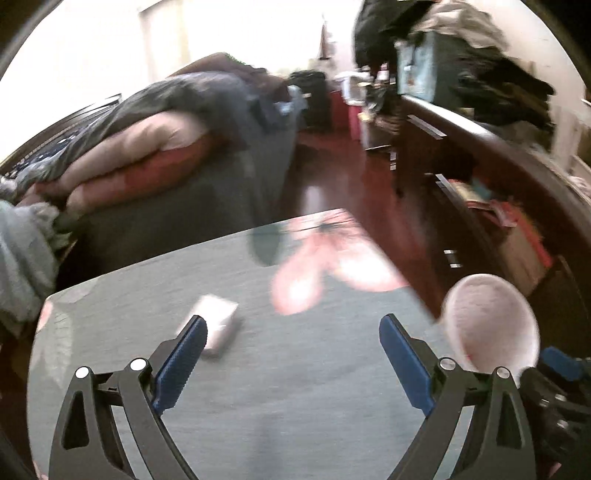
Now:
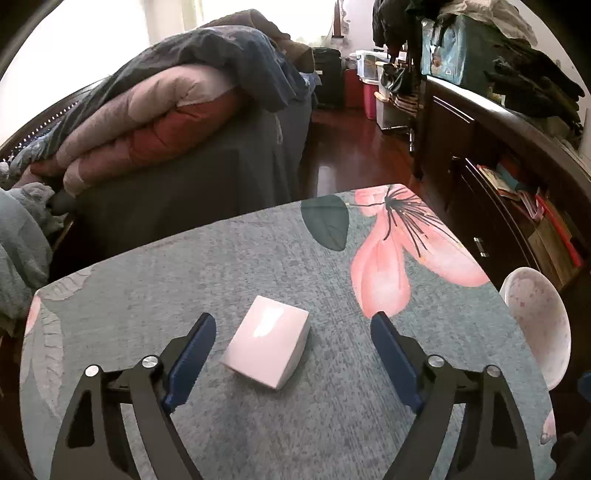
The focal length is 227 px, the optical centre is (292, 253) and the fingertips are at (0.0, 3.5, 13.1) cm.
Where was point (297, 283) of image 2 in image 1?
[238, 288]
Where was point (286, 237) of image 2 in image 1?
[236, 256]
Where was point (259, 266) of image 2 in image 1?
[214, 277]
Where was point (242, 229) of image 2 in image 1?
[206, 251]
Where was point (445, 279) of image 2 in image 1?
[354, 285]
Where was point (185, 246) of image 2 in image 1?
[166, 263]
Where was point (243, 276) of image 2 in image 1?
[203, 283]
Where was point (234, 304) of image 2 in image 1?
[195, 301]
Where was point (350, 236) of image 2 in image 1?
[279, 255]
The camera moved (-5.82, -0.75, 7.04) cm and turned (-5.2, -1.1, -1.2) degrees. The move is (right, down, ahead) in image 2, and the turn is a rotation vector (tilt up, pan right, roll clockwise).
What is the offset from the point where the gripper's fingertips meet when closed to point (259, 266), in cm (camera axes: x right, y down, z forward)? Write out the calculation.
Match in image 1: (214, 277)
Lens distortion: too large to triangulate
Depth: about 17.7 cm
Right of the camera = (x - centre x) * depth / focal length = (259 - 292) * 17.7 / 227 = -2.6 cm
Down from the camera = (y - centre y) * depth / focal length = (266 - 253) * 17.7 / 227 = 1.0 cm
From the fingertips = (right, down, depth) - fingertips = (-2.6, 1.0, 17.7) - (0.0, 3.5, 13.1) = (-2.6, -2.5, 4.6) cm
Between the fingers? no
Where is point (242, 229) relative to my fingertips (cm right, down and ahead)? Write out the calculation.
Match in image 1: (206, 251)
Lens distortion: too large to triangulate
Depth: about 20.6 cm
Right of the camera = (x - centre x) * depth / focal length = (242 - 292) * 20.6 / 227 = -4.5 cm
Down from the camera = (y - centre y) * depth / focal length = (229 - 253) * 20.6 / 227 = -2.2 cm
From the fingertips = (right, down, depth) - fingertips = (-4.5, -2.2, 20.6) - (0.0, 3.5, 13.1) = (-4.5, -5.7, 7.5) cm
Between the fingers? no
